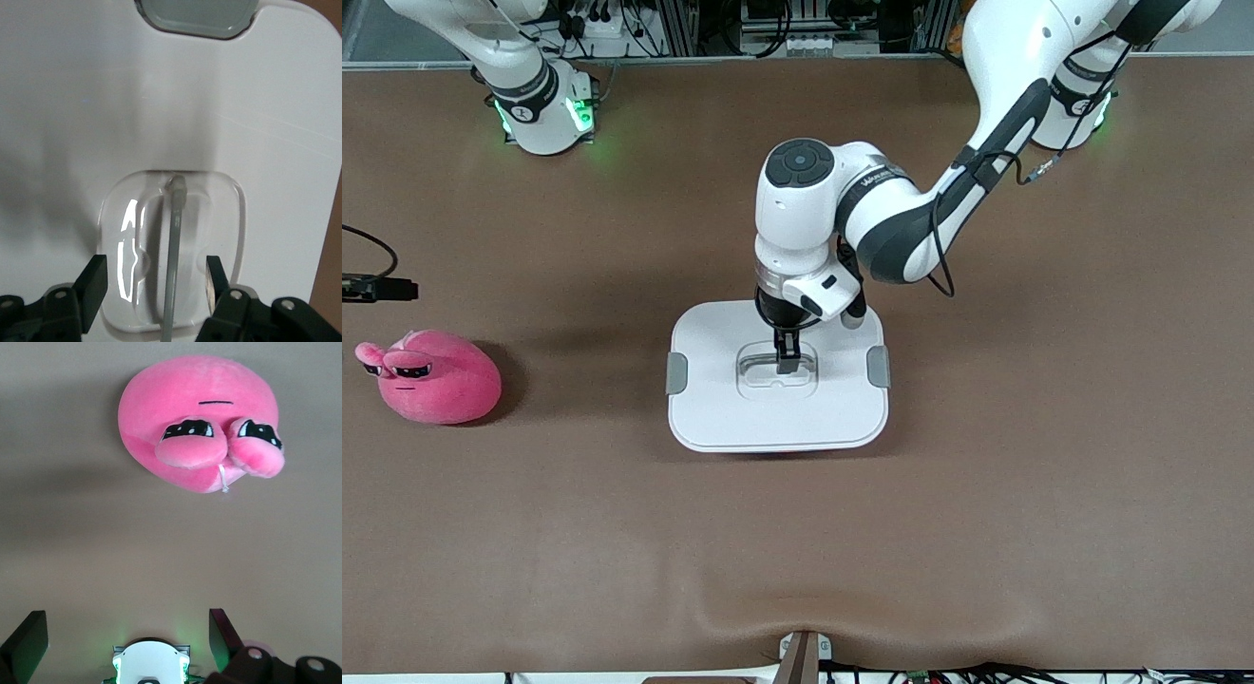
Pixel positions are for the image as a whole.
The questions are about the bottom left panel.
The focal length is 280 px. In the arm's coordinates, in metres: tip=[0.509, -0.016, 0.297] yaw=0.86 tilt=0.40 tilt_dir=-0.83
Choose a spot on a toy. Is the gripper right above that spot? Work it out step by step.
Toy: at (201, 420)
Spot straight below the gripper: (146, 457)
Offset right in the picture ≈ 0.056 m
Offset up in the picture ≈ 0.084 m
Picture right, in the arm's axes = (cos(yaw), sin(yaw)) = (cos(0.86), sin(0.86)) = (0.652, 0.758)
Picture up, in the arm's axes = (-sin(yaw), cos(yaw)) = (-0.758, 0.652)
Move = offset right × picture right + offset up × picture up = 0.056 × (0.652, 0.758) + 0.084 × (-0.758, 0.652) = (-0.027, 0.097) m
New position = tip + move = (0.509, -0.016) + (-0.027, 0.097) = (0.482, 0.081) m
Length of the move = √((-0.027)² + 0.097²) = 0.101 m
Lined up (within 0.02 m)? 0.101 ≥ 0.02, so no
